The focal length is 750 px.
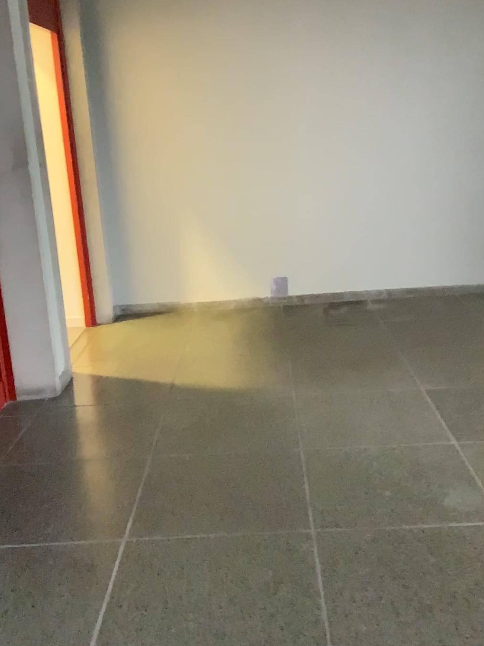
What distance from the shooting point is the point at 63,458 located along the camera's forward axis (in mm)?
3442

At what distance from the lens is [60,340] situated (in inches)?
170

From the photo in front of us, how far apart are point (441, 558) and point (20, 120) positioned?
2970 millimetres

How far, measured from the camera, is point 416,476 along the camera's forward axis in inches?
121

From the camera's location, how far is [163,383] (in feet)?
14.1

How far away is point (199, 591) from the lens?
2.45 meters

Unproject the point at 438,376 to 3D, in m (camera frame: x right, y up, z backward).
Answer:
(1.08, -0.30, -4.16)

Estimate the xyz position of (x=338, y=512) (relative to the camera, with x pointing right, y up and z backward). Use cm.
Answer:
(36, -71, -285)

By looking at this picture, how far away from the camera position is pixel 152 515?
2.91 meters

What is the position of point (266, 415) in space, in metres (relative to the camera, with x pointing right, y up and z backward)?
(0.12, -0.46, -3.79)

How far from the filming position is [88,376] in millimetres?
4458

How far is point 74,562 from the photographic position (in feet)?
8.68

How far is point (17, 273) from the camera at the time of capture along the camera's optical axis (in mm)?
4097
